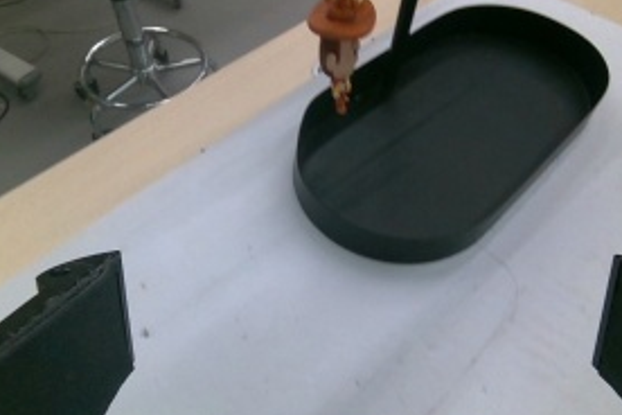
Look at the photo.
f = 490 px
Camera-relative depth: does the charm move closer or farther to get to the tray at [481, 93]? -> farther
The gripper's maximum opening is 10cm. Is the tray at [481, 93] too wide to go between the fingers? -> yes
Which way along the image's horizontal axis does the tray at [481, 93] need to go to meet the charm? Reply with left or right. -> left
